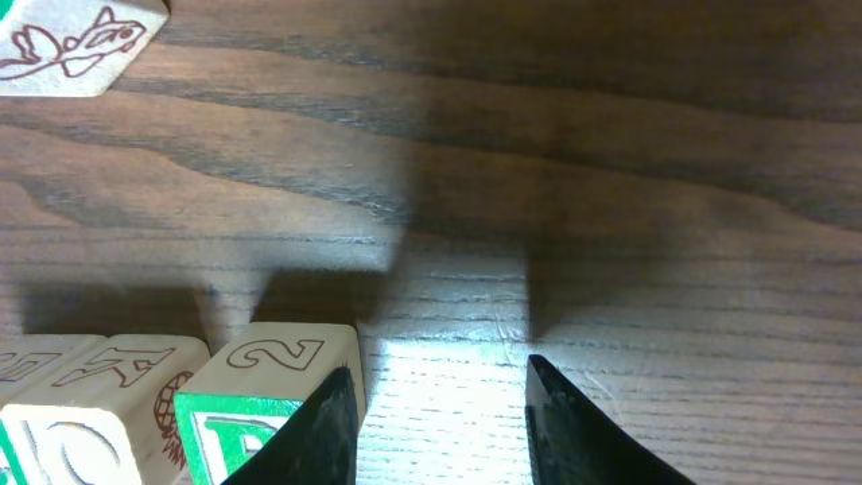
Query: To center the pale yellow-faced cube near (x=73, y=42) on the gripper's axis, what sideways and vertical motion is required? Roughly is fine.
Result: Left: 3in, then up: 3in
